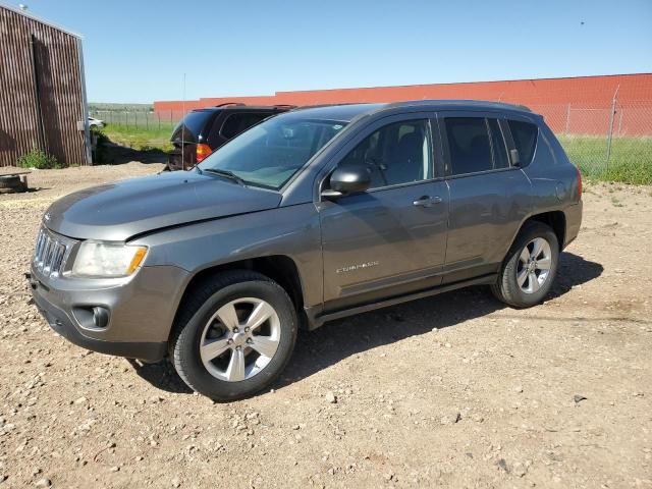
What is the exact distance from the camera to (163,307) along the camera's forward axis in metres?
3.15

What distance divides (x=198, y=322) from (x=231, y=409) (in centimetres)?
62

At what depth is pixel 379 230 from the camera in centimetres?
392

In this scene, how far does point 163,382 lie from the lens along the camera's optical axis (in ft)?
12.3

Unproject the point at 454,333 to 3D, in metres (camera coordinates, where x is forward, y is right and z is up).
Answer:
(4.65, 1.07, -0.74)

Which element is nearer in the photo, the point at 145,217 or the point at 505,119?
the point at 145,217

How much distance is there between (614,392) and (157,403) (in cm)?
298

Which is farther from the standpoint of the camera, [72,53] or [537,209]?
[72,53]

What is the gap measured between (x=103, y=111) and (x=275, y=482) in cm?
6508

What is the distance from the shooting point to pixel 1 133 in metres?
16.3

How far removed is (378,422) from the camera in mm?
3340

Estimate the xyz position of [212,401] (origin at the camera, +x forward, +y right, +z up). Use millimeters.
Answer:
(3525, -717, -994)

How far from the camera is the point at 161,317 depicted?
317cm

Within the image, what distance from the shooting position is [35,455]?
2943mm

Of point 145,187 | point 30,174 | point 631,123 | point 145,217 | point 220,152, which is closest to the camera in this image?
point 145,217

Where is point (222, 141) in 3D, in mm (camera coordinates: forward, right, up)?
(9023, -1671, 1671)

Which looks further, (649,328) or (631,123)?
(631,123)

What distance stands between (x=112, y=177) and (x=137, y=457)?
43.6 ft

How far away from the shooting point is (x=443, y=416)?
3410 mm

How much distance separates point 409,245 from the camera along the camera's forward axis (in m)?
4.11

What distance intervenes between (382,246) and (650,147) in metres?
17.1

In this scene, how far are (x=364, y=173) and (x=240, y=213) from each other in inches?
32.9

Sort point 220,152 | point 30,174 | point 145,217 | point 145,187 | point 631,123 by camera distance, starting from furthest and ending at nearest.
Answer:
point 631,123 > point 30,174 > point 220,152 > point 145,187 > point 145,217
